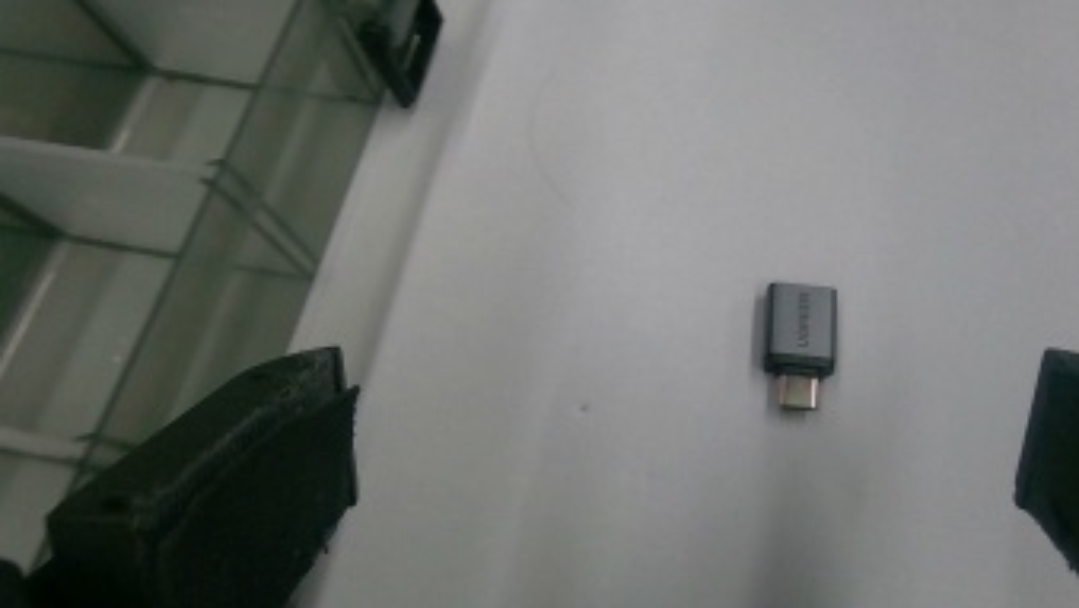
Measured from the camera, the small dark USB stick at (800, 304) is 15 centimeters away.
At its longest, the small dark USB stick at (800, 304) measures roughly 3 centimeters.
